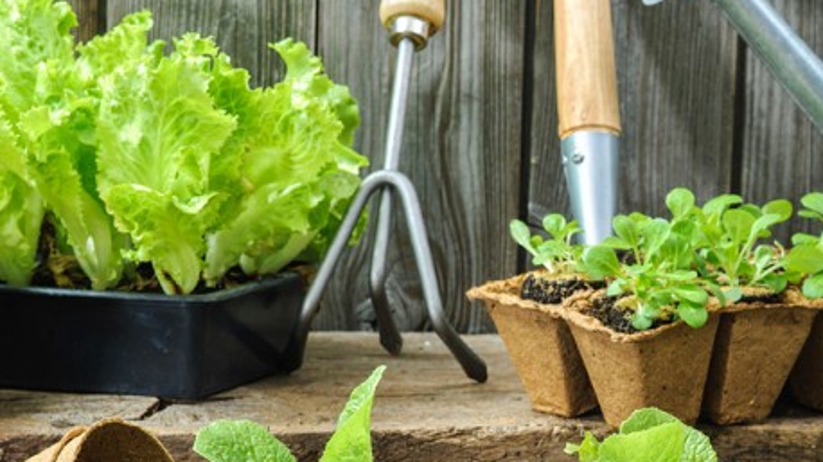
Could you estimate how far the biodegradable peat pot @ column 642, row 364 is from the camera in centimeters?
111.6 cm.
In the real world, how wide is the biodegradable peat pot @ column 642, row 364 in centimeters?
6.7 cm.
